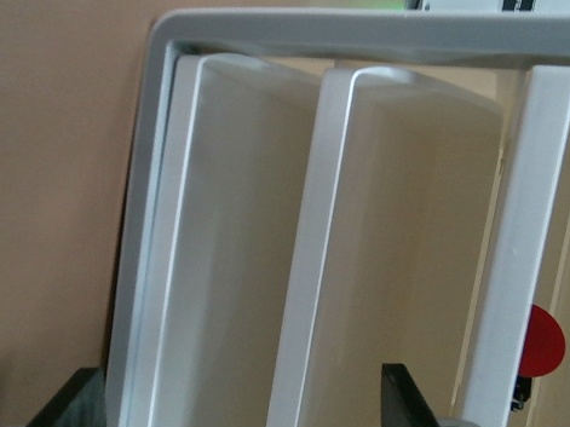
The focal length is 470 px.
Prompt: Which sits closer to the camera, the surface at (177, 213) or the surface at (511, 104), in this frame? Answer in a sentence.
Response: Between the surface at (177, 213) and the surface at (511, 104), the one more in the foreground is the surface at (511, 104).

Prompt: Need to know the nearer one: the surface at (299, 82) or the surface at (9, 425). Answer in a sentence.
Response: Measured from the camera, the closer of the surface at (299, 82) and the surface at (9, 425) is the surface at (9, 425).

Prompt: Which has the larger distance to the camera, the surface at (260, 180) or the surface at (373, 194)? Answer in a sentence.
Response: From the camera's viewpoint, the farther of the surface at (260, 180) and the surface at (373, 194) is the surface at (260, 180).

